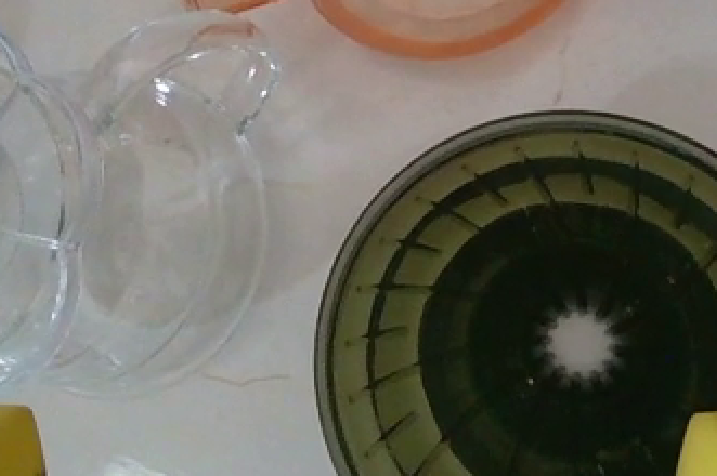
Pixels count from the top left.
Query: Taking max over x of the image's centre point and the dark green dripper, which would be picked, the centre or the object?
Result: The object
Query: If the camera panned left, would the dark green dripper's distance from the centre of the view grow?
Result: Yes
